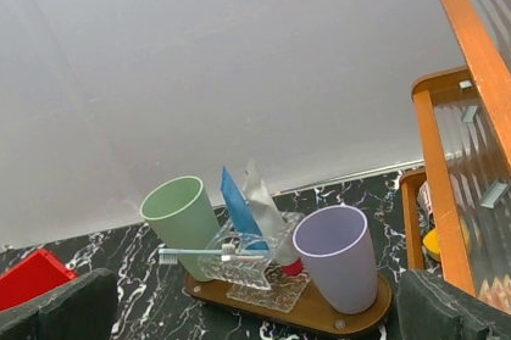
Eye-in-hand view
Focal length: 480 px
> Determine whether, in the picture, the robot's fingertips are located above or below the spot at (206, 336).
The robot's fingertips appear above the spot at (206, 336) in the picture.
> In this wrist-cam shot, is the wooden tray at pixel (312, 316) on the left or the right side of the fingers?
Right for the wooden tray at pixel (312, 316).
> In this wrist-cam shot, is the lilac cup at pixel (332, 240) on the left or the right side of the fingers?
Right for the lilac cup at pixel (332, 240).
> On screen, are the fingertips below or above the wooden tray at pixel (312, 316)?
In the photo, the fingertips are above the wooden tray at pixel (312, 316).
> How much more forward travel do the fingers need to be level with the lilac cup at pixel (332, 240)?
That'd be 9.3 inches.
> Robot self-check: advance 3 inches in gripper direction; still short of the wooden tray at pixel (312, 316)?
yes
